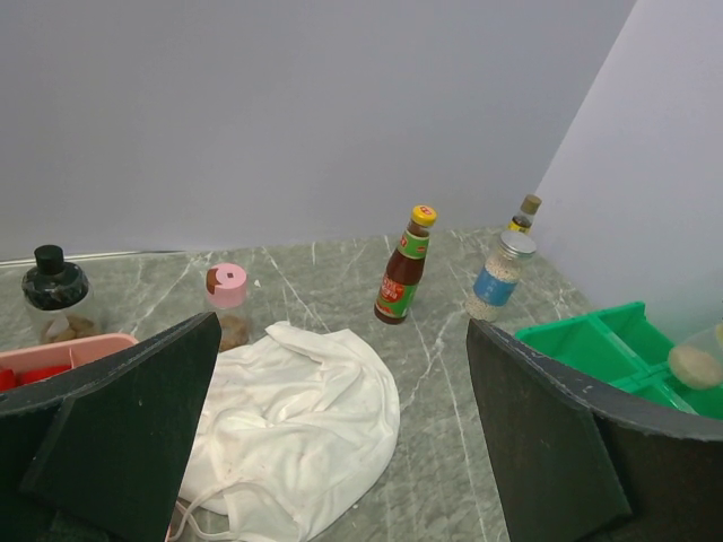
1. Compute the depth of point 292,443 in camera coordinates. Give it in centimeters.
47.0
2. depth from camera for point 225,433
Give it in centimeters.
45.5
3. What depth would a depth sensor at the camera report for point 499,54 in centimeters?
70.5
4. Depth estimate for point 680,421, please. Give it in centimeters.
6.5
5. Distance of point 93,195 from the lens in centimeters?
60.9
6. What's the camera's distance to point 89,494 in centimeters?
8.0
